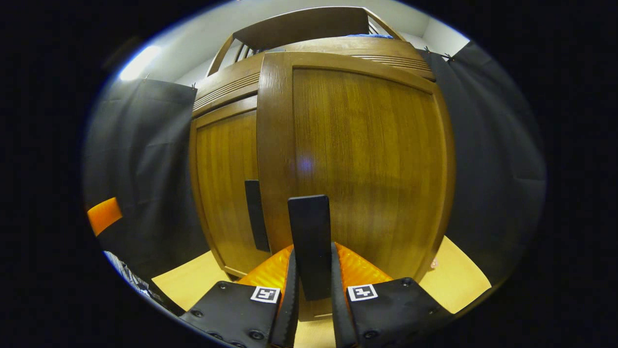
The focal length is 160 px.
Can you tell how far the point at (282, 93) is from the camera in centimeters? Approximately 15.6 centimetres.
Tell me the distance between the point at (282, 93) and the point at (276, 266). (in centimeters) The distance is about 19.2 centimetres.
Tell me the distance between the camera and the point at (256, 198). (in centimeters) 24.5 centimetres, roughly.
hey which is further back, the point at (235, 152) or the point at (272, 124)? It's the point at (235, 152).
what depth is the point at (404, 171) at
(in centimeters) About 18.4 centimetres from the camera.
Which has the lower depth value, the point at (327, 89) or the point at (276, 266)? The closer one is the point at (276, 266).
